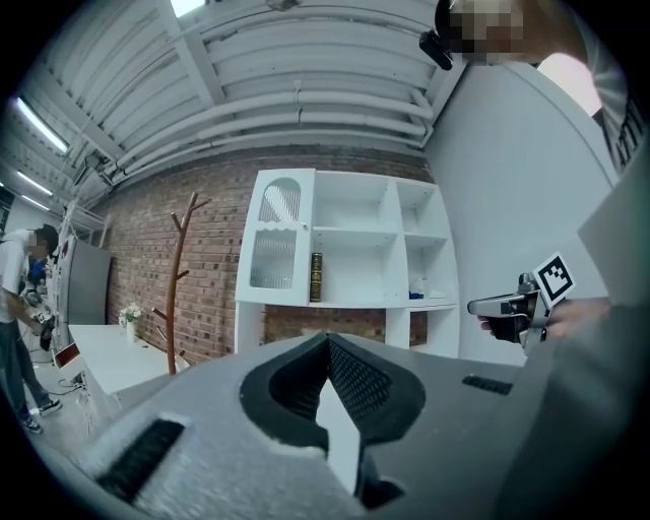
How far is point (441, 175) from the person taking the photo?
102.2 cm

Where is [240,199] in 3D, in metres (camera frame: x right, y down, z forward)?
(-0.642, -0.453, 1.028)

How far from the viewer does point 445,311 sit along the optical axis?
2.097 feet

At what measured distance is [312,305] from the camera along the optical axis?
0.573m

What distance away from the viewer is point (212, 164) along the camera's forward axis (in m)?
1.132

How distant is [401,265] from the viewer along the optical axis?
61.5cm

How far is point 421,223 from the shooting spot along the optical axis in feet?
2.847

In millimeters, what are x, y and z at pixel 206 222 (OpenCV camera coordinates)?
(-906, -280, 985)

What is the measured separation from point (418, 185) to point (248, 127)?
1.301 meters

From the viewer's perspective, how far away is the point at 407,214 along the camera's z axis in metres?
0.931

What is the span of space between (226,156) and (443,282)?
1.944 m

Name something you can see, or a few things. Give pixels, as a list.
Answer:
- wooden coat stand [172, 291]

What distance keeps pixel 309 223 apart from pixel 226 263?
678 mm

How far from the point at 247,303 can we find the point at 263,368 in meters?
0.680

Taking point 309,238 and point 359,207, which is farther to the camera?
point 359,207

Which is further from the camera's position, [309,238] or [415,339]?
[415,339]

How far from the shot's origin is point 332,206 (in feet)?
3.035

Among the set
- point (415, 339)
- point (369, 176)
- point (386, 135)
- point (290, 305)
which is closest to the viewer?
point (290, 305)
